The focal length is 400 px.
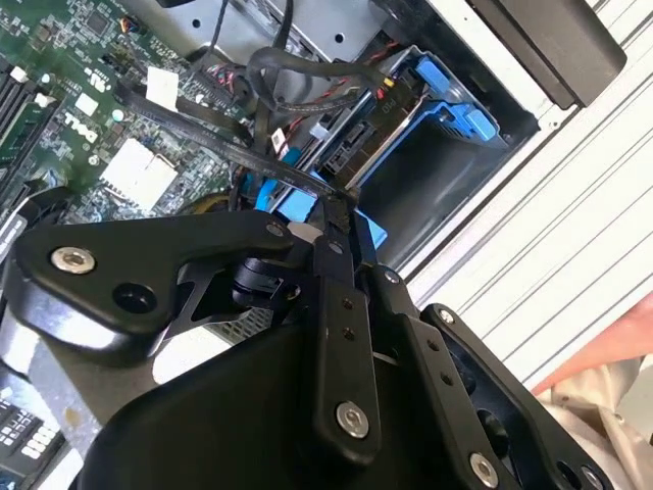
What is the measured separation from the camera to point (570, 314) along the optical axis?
0.41 metres

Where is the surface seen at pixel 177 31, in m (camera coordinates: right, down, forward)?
(-0.112, -0.160, 0.300)

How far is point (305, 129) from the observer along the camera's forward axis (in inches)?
10.11

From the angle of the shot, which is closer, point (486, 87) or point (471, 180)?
point (486, 87)

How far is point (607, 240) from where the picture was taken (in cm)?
38.6

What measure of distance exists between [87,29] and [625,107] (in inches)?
17.12

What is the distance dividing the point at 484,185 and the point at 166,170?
0.780ft

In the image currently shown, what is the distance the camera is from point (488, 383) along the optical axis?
100 millimetres

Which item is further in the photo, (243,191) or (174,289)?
(243,191)

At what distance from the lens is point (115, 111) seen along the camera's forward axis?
0.30m

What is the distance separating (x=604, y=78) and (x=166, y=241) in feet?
0.62

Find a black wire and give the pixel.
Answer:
[229, 145]

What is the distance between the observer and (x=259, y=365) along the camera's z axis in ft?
0.25

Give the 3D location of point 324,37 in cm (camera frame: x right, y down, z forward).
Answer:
(0.0, -11.6, 22.6)

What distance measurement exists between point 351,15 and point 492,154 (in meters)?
0.11

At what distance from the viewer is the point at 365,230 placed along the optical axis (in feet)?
0.48

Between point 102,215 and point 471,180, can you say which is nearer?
point 471,180

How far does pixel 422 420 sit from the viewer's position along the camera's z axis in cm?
7.6
